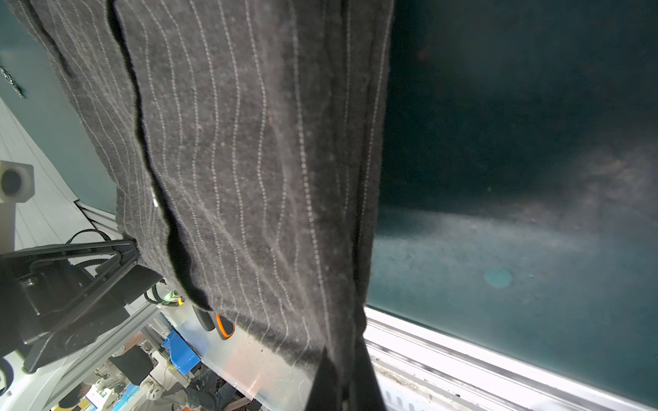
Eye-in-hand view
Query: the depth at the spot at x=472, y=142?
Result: Approx. 4 inches.
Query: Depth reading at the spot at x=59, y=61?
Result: Approx. 7 inches.
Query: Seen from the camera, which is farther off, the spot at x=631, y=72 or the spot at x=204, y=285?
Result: The spot at x=204, y=285.
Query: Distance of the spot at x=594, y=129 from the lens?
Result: Approx. 3 inches.
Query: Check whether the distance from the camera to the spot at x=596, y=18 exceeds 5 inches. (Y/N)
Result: N.
